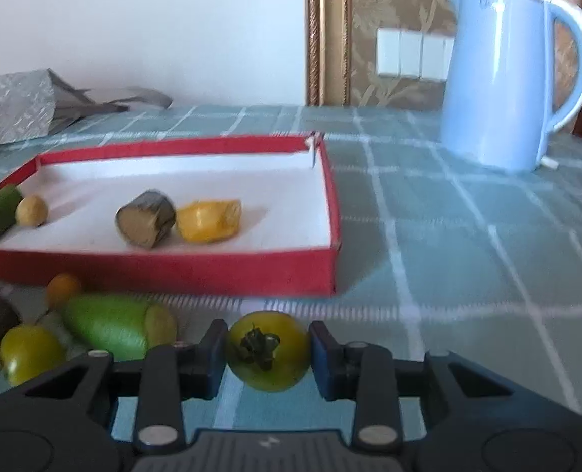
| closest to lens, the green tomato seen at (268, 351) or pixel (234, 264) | green tomato seen at (268, 351) |
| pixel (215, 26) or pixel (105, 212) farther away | pixel (215, 26) |
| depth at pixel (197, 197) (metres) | 0.318 |
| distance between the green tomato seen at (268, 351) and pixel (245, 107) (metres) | 0.567 |
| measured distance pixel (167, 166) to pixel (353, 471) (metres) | 0.359 |
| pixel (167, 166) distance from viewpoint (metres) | 0.364 |
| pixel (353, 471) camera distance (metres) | 0.048 |
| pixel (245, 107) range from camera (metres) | 0.620 |
